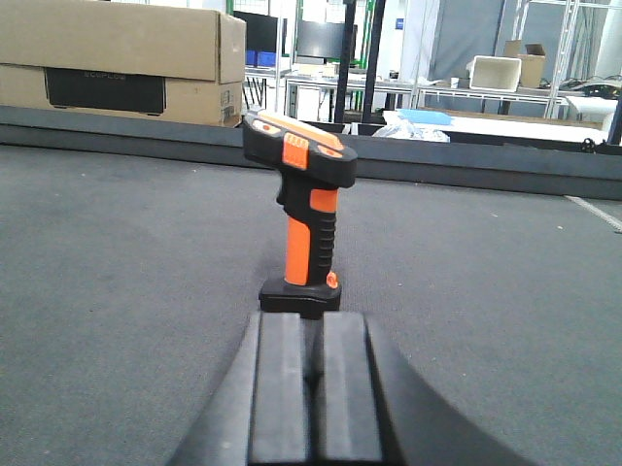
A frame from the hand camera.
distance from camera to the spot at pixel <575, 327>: 46.7 centimeters
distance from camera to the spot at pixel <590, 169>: 93.0 centimeters
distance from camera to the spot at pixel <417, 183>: 96.1 centimeters
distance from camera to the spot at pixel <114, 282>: 49.2 centimeters
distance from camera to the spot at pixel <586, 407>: 35.9 centimeters
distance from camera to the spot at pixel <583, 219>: 79.0 centimeters
